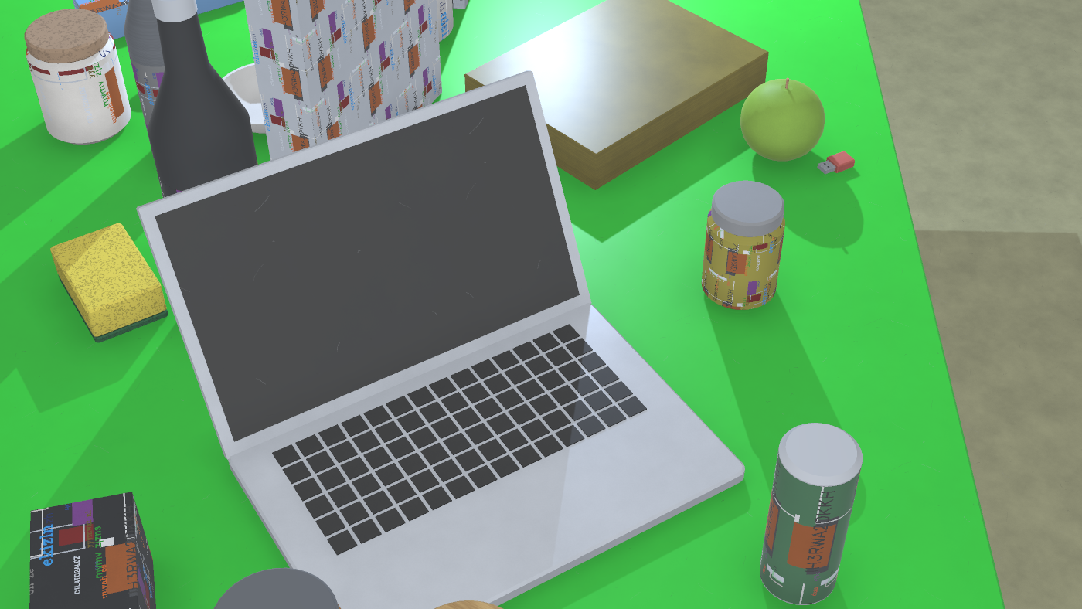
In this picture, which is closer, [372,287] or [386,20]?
[372,287]

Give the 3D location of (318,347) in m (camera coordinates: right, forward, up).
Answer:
(-0.169, 1.096, -0.032)

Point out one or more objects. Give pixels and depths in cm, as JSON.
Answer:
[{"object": "sponge", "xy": [109, 282], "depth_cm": 118.6}, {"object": "jar", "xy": [77, 76], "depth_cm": 132.8}]

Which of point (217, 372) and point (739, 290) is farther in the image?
point (739, 290)

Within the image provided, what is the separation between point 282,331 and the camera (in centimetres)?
108.0

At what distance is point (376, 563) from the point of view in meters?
1.006

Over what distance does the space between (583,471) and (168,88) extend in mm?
412

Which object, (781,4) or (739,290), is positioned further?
(781,4)

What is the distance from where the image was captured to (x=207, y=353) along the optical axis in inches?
41.60

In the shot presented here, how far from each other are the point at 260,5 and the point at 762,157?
48.6 cm

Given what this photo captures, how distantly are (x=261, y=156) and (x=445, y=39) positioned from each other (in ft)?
0.851

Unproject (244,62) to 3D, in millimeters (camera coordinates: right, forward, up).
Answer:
(-305, 1488, 249)

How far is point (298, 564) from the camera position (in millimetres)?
1006

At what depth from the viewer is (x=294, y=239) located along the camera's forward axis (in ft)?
3.516

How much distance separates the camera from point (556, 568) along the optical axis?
1.005 meters

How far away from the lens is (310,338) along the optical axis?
42.98 inches

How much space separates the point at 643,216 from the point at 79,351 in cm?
49.7

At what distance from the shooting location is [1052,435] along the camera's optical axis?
219.1 centimetres
